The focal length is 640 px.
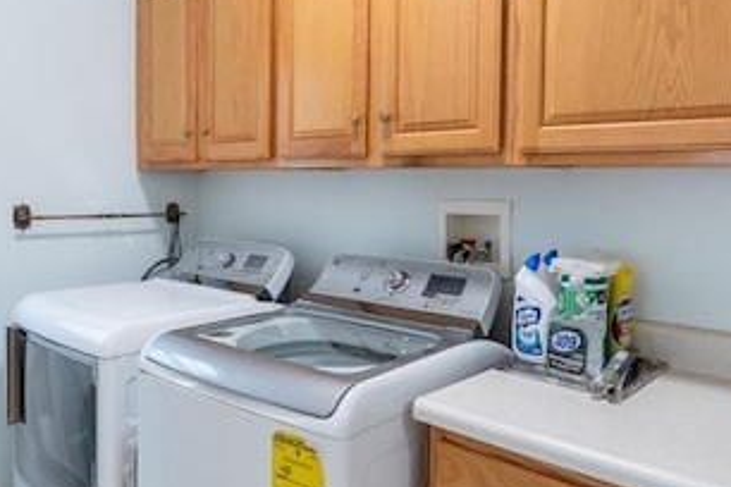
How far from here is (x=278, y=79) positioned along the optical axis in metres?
1.92

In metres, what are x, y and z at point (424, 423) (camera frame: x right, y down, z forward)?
(0.12, 0.35, 1.30)

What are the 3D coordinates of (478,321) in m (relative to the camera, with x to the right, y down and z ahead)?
(0.29, 0.19, 1.63)

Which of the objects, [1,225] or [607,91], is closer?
[607,91]

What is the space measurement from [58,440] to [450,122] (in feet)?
4.63

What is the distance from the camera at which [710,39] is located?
112cm

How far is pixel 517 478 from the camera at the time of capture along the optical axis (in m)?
1.14

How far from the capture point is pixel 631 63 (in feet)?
4.00

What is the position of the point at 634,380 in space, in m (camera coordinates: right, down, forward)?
(0.57, 0.28, 1.37)

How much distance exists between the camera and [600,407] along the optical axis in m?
1.24

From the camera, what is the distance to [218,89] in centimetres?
211

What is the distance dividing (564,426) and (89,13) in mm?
2172

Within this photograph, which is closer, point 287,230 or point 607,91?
point 607,91

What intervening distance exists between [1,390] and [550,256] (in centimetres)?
190

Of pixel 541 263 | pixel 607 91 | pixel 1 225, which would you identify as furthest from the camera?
pixel 1 225

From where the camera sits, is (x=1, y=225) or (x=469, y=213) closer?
(x=469, y=213)

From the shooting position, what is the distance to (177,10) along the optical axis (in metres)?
2.26

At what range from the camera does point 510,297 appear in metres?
1.78

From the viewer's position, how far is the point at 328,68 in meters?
1.75

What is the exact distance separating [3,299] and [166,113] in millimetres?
852

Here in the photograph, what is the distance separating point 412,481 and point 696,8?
3.45 ft

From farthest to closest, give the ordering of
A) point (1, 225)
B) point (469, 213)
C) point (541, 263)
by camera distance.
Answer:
point (1, 225) → point (469, 213) → point (541, 263)

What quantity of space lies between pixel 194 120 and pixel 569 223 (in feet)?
4.33
